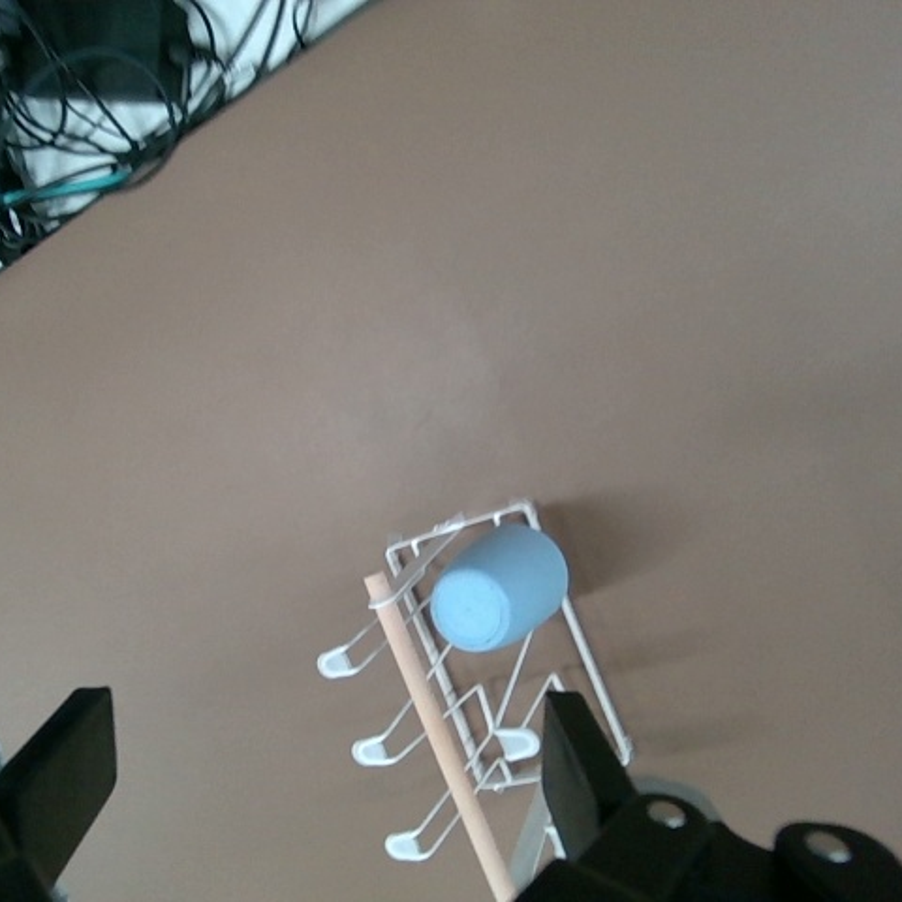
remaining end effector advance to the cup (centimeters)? 27.6
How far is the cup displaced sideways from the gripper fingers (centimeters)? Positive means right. +8.4
